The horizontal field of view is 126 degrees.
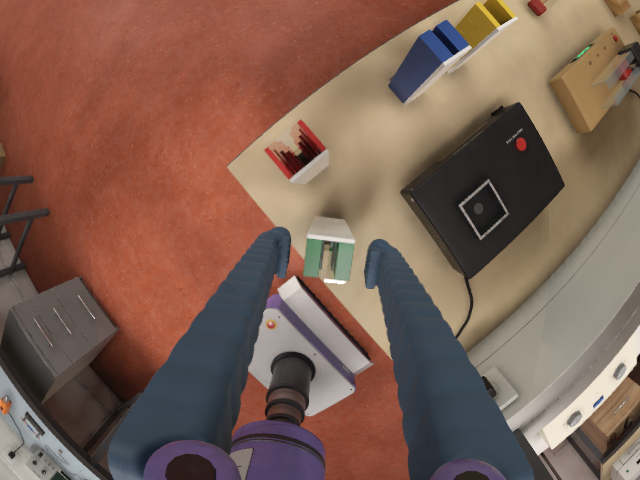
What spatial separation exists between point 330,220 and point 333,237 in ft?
0.443

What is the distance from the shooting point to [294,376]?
3.349 feet

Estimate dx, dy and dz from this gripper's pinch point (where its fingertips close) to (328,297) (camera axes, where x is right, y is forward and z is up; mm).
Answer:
(32, 1063, -255)

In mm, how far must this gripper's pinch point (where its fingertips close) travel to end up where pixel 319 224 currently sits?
64

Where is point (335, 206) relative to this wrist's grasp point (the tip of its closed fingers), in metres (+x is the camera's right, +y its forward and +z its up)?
(0.015, 0.138, 0.068)

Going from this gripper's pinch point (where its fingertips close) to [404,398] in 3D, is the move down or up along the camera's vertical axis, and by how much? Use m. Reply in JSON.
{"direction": "down", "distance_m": 0.046}

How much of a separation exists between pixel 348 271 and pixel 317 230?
5.6 centimetres

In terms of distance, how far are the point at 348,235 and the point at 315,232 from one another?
0.112 ft

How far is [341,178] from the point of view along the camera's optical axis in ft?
1.420

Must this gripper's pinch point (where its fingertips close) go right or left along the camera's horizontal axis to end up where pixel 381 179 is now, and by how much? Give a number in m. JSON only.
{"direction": "right", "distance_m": 0.085}

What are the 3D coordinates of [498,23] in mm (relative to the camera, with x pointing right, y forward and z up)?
(206, 226, 250)

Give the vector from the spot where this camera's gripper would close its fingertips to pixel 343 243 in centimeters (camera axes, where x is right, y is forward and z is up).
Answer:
(1.4, -2.4, 1.4)

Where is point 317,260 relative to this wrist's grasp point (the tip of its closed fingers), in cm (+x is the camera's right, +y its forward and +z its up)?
(-1.1, -2.1, -0.3)

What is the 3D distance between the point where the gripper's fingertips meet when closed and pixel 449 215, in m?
0.187

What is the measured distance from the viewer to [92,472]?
2.144ft

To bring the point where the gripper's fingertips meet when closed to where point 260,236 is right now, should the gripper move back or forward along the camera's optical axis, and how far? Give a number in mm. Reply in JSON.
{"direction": "back", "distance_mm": 25}

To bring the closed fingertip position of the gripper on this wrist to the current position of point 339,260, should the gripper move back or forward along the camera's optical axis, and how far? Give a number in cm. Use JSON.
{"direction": "back", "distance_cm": 2.1}

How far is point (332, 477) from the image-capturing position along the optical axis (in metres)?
1.634

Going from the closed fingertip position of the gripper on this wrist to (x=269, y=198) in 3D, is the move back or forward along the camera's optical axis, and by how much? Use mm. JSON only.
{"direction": "forward", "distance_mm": 139}

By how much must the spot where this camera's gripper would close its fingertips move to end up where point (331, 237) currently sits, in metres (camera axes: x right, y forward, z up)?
(0.003, -0.025, 0.020)
